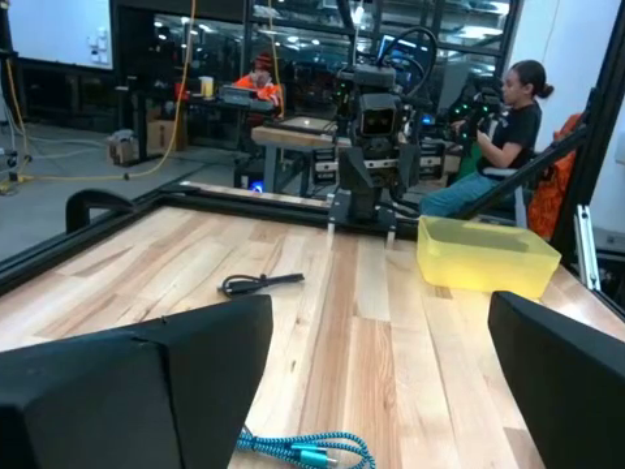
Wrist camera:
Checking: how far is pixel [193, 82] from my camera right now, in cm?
424.1 cm.

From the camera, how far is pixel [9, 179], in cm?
364.0 cm.

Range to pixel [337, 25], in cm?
435.6 cm.

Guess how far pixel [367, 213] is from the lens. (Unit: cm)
77.0 cm.

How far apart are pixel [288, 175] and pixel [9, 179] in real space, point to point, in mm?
2498 mm.

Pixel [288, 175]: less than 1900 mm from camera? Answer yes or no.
No.

